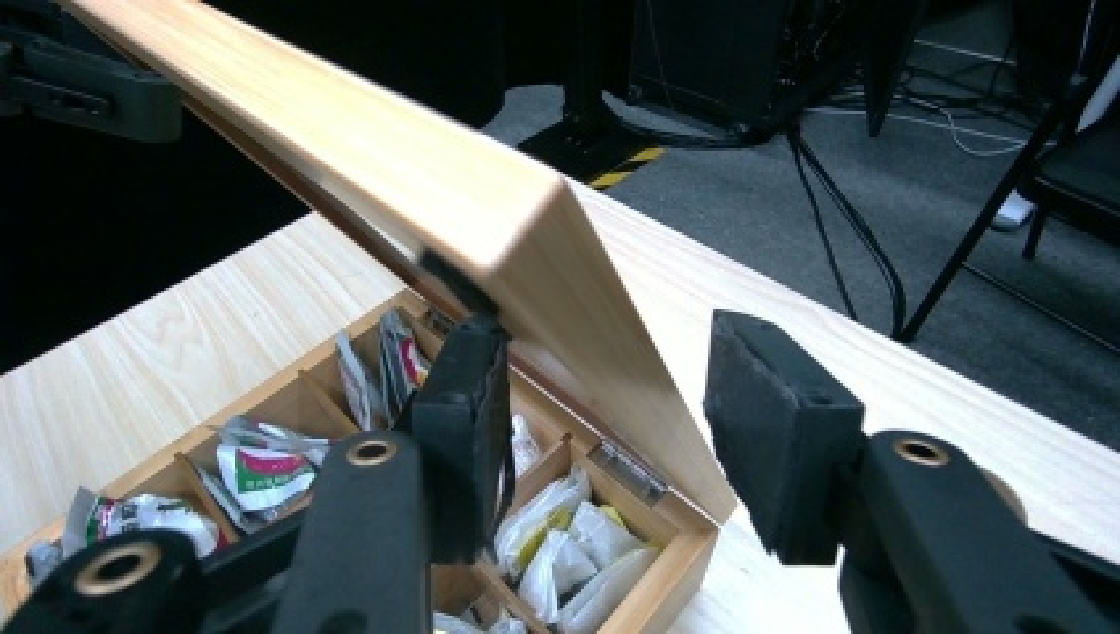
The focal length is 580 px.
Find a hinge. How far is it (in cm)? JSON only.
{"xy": [632, 474], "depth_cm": 26.5}
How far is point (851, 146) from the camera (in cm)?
165.6
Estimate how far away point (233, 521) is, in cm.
26.5
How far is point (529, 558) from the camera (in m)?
0.26
